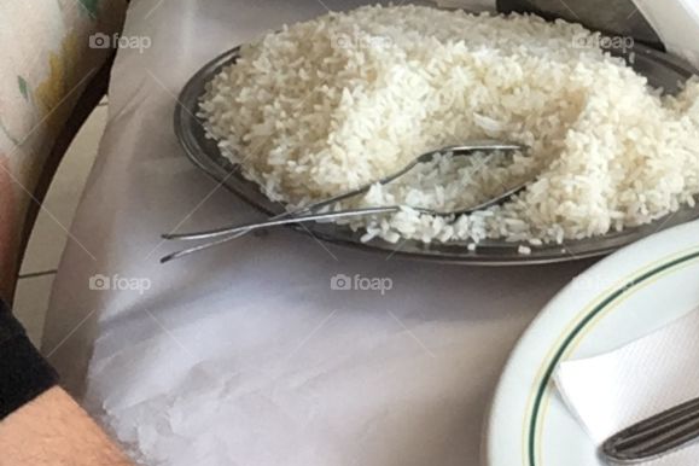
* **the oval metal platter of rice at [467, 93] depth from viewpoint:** 99.1 cm
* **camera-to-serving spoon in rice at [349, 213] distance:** 92.7 cm
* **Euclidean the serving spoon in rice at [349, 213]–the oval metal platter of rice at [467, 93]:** 9.5 cm
